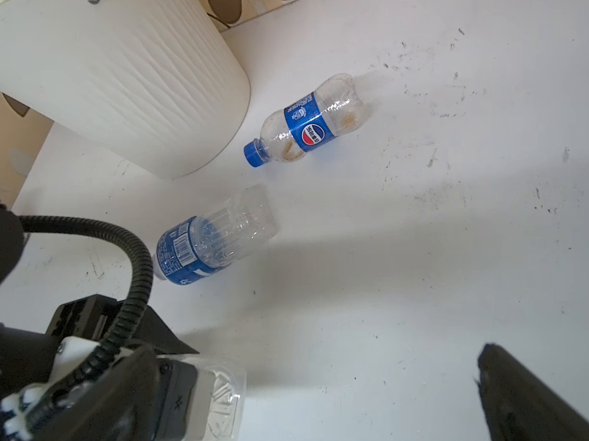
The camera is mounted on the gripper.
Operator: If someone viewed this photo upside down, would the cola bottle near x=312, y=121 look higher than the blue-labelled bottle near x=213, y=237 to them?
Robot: no
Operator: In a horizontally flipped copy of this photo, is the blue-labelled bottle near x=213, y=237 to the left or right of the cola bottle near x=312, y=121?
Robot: right
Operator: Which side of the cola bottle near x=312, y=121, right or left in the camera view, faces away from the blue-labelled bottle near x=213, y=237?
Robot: right
